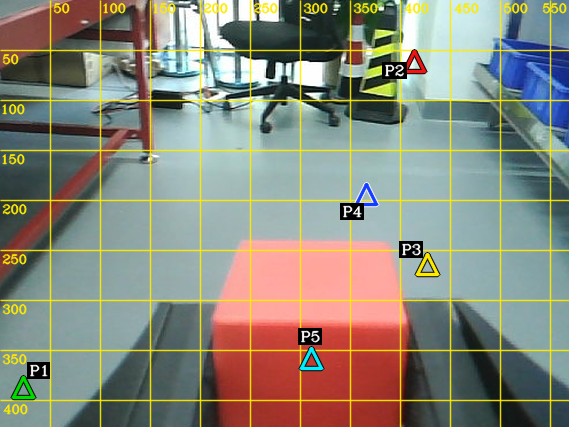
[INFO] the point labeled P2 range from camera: 3.45 metres
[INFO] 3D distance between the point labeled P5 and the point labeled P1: 1.49 metres
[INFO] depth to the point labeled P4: 2.31 metres
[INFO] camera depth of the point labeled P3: 1.87 metres
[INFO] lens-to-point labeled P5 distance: 0.09 metres
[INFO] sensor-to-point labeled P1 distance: 1.40 metres
